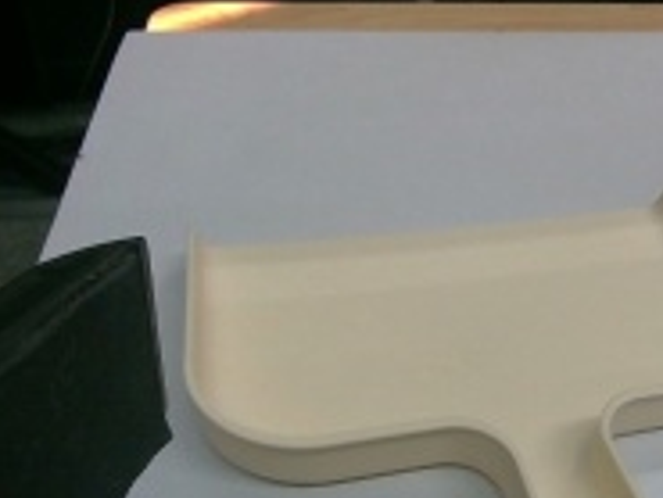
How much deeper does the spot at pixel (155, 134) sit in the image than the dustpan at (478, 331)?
About 10.7 cm.

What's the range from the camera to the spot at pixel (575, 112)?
Roughly 35.6 cm from the viewpoint.

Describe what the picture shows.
A cream-coloured, shallow object with raised curved edges lies on a pale tabletop, with a dark angular shape at the left and a strip of wood along the top.

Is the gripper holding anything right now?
No, nothing can be seen in its grip.

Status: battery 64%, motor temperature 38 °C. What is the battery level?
The battery is at 64%.

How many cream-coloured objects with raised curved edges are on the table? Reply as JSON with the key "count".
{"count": 1}

